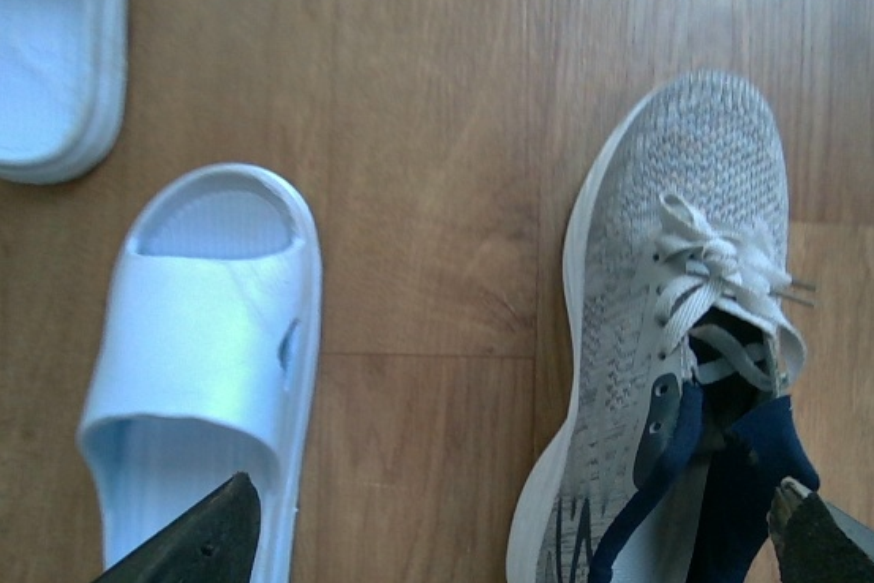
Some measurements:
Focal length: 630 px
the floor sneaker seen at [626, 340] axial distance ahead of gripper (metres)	0.14
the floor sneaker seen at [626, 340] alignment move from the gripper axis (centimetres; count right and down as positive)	(6, 4)
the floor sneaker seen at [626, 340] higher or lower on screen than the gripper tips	higher
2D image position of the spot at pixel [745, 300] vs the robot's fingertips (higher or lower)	higher
